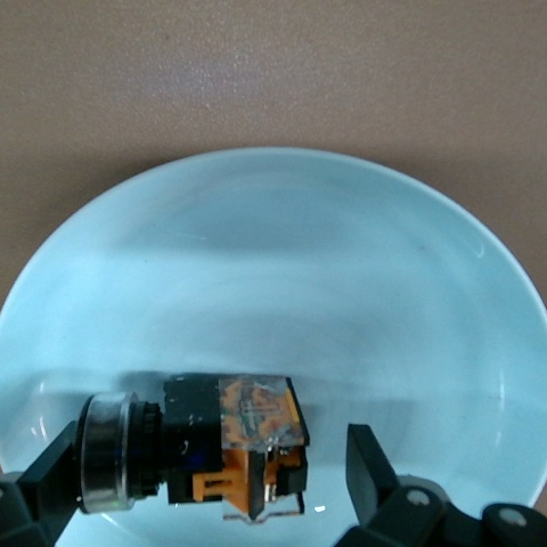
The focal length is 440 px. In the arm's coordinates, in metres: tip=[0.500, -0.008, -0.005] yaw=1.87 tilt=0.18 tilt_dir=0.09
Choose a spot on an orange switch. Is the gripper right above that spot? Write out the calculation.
Orange switch: pixel (229, 448)
Going straight down, the gripper lands at: (224, 435)
Offset right in the image ≈ 0.005 m
Offset up in the image ≈ 0.018 m (as if seen from straight overhead; perspective puts the point's pixel below the landing spot)
Image right, in the arm's axes = (cos(yaw), sin(yaw)) = (cos(1.87), sin(1.87)) = (-0.295, 0.956)
Image up, in the arm's axes = (-sin(yaw), cos(yaw)) = (-0.956, -0.295)
Move = offset right × image right + offset up × image up = 0.005 × (-0.295, 0.956) + 0.018 × (-0.956, -0.295) = (-0.019, -0.001) m
New position = tip + move = (0.500, -0.008) + (-0.019, -0.001) = (0.481, -0.009) m
Length of the move = √((-0.019)² + (-0.001)²) = 0.019 m
Lined up (within 0.02 m)? 0.019 < 0.02, so yes
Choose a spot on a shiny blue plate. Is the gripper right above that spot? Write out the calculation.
Shiny blue plate: pixel (319, 275)
Going straight down, the gripper lands at: (224, 435)
Offset right in the image ≈ 0.033 m
Offset up in the image ≈ 0.063 m
Image right, in the arm's axes = (cos(yaw), sin(yaw)) = (cos(1.87), sin(1.87)) = (-0.295, 0.956)
Image up, in the arm's axes = (-sin(yaw), cos(yaw)) = (-0.956, -0.295)
Move = offset right × image right + offset up × image up = 0.033 × (-0.295, 0.956) + 0.063 × (-0.956, -0.295) = (-0.070, 0.013) m
New position = tip + move = (0.500, -0.008) + (-0.070, 0.013) = (0.430, 0.005) m
Length of the move = √((-0.070)² + 0.013²) = 0.071 m
Lined up (within 0.02 m)? 0.071 ≥ 0.02, so no
